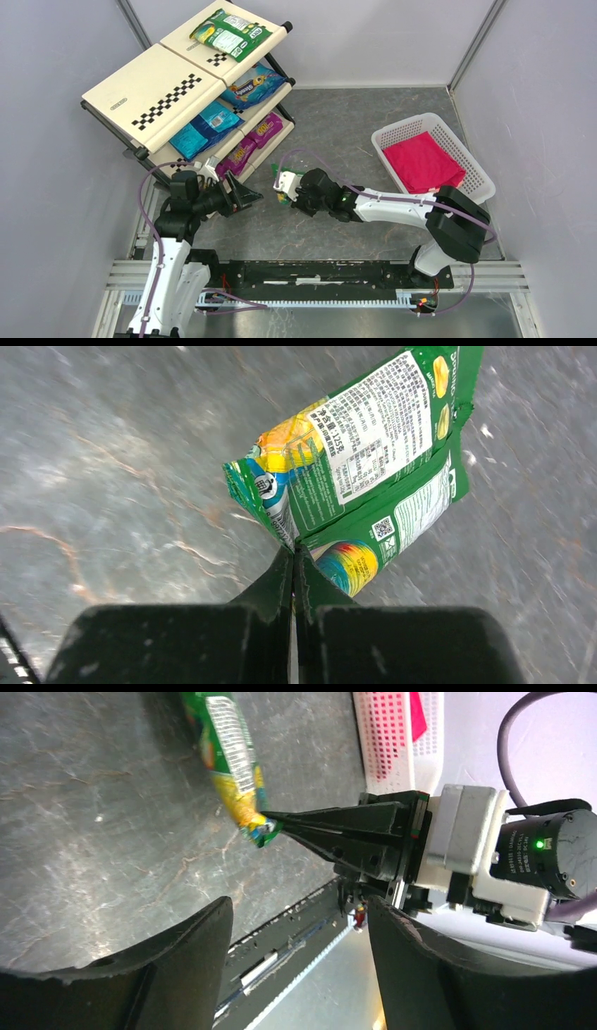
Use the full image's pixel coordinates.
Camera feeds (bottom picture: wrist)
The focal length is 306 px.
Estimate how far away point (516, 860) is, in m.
0.20
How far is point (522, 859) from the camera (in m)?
0.19
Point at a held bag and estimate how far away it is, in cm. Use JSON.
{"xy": [228, 755], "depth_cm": 18.7}
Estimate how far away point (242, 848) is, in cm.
34.3
